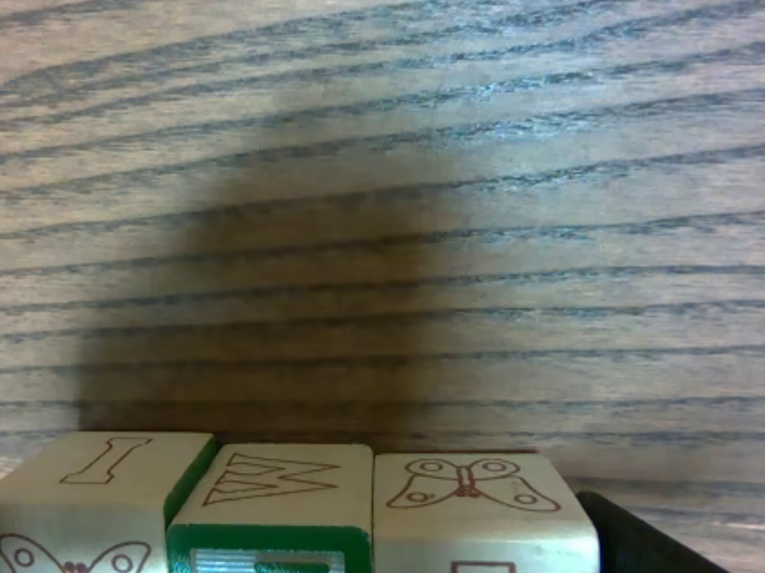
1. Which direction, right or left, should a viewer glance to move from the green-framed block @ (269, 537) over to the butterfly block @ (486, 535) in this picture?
Right
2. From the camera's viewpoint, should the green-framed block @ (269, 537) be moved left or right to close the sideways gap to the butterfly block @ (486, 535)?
Right
